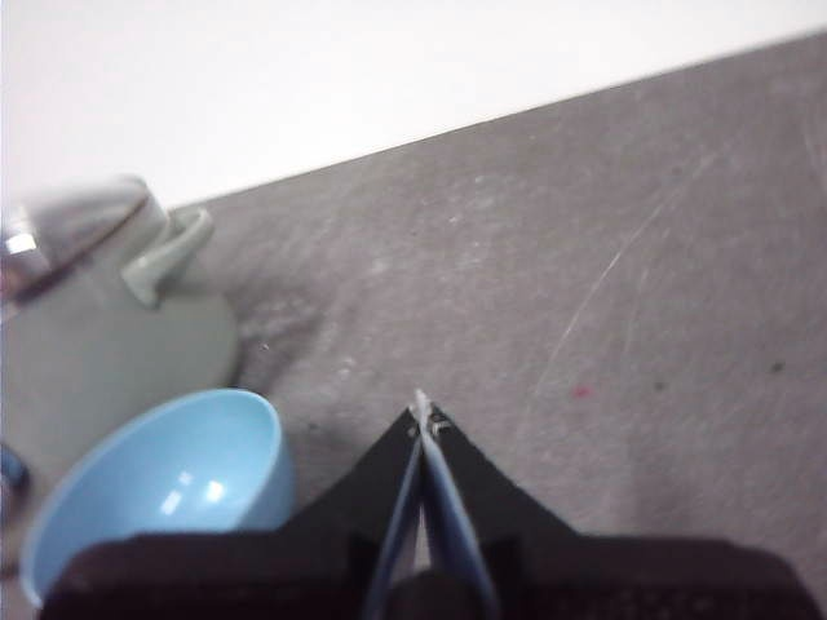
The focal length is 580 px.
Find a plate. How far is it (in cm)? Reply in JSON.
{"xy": [168, 486], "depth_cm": 31.0}
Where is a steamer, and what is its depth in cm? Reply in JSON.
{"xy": [102, 323], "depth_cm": 30.3}
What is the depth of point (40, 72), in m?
0.777
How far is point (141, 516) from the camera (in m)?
0.300
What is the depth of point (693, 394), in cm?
27.9
